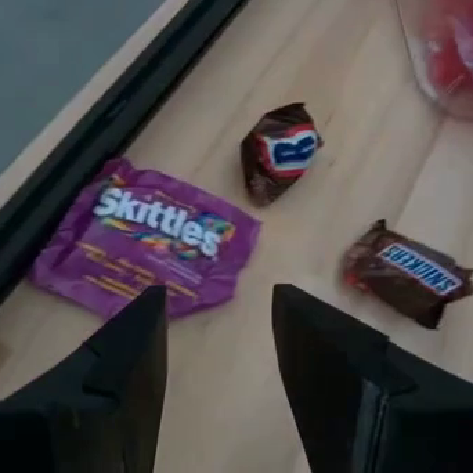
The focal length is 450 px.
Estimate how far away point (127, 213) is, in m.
0.19
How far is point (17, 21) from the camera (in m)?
1.39
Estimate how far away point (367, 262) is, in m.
0.19
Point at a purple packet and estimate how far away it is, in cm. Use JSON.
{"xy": [147, 238], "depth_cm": 19.1}
